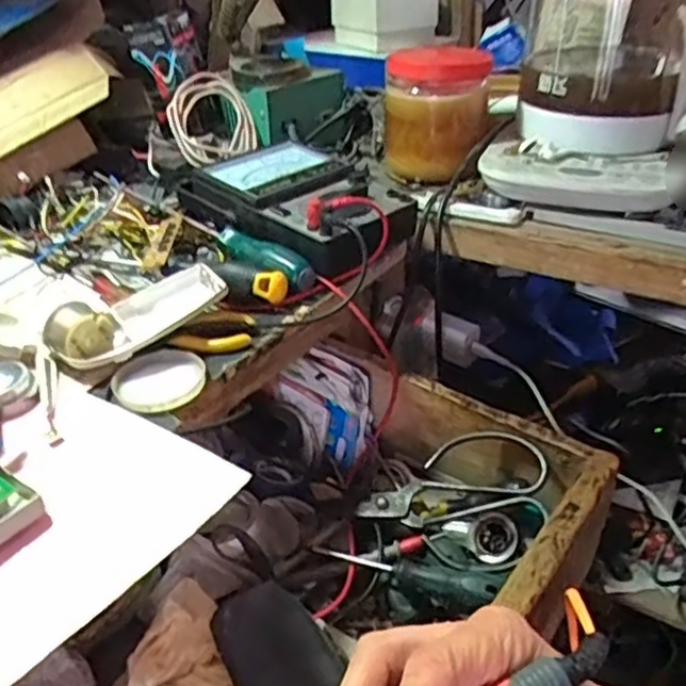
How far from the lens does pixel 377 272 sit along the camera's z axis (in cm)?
58.1

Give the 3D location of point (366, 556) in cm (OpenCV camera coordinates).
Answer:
(1.7, 15.5, 51.3)

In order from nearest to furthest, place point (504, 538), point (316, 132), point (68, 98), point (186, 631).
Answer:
point (186, 631) → point (504, 538) → point (68, 98) → point (316, 132)

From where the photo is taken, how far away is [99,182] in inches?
25.55

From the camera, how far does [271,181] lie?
1.888 ft

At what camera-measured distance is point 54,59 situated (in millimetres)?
646

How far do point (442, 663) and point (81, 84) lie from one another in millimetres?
597

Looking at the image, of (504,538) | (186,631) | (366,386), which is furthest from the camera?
(366,386)

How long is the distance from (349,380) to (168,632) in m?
0.24

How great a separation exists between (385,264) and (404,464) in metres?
0.17

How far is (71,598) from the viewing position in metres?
0.32

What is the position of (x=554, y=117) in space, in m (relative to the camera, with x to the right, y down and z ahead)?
(0.179, -0.190, 0.598)

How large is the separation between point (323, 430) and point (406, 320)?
5.78 inches

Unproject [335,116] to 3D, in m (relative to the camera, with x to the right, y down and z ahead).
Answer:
(-0.008, -0.235, 0.735)

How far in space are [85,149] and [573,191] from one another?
0.45 meters

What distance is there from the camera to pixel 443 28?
1012mm

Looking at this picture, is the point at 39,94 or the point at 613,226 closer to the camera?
the point at 613,226

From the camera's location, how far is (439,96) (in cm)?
61.5

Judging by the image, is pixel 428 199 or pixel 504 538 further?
pixel 428 199

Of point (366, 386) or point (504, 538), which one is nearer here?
point (504, 538)

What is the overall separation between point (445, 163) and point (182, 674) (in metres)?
0.47

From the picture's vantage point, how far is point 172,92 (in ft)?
2.28

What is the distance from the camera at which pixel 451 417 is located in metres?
0.55
